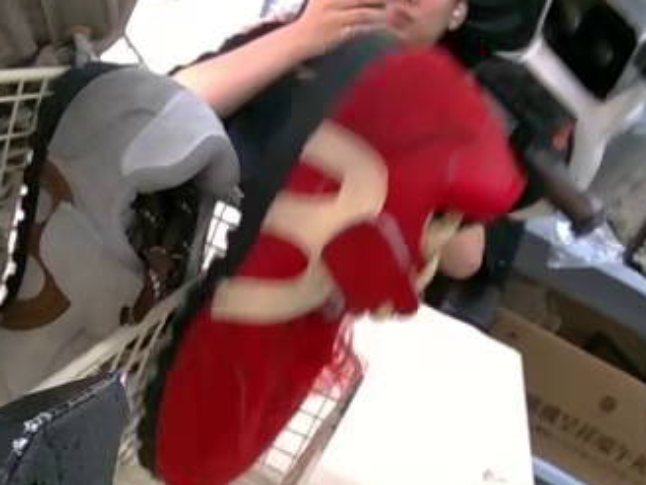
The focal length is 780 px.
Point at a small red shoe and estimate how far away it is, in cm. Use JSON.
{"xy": [408, 150], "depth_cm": 21.8}
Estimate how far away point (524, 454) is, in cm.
60.1
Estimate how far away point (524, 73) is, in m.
0.31
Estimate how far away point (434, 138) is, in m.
0.22
